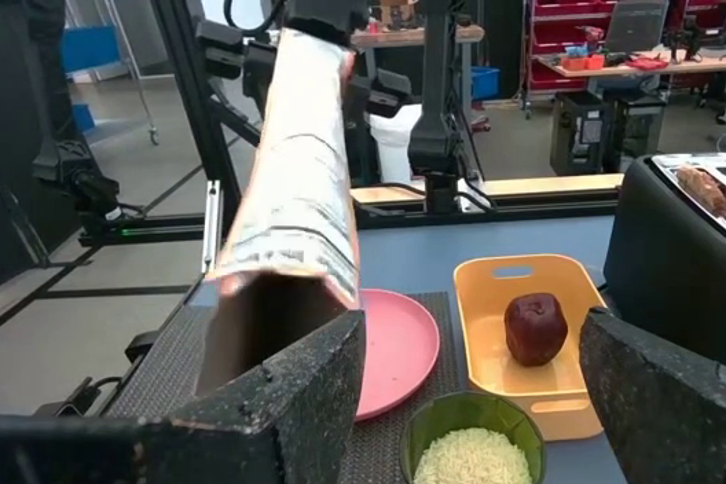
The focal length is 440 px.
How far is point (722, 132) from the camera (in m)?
3.550
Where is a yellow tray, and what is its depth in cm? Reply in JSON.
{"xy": [576, 297], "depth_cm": 49.1}
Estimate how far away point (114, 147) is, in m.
3.895
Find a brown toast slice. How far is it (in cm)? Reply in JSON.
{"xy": [712, 186], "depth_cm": 39.3}
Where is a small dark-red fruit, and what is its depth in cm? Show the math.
Position in the image: (536, 327)
Endpoints: (536, 293), (536, 366)
Apparent span = 366 - 293 = 73 px
True span ≈ 7.5 cm
Distance = focal length × true span / apparent span = 440 × 7.5 / 73 = 45.2 cm
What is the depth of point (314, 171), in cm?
19.1
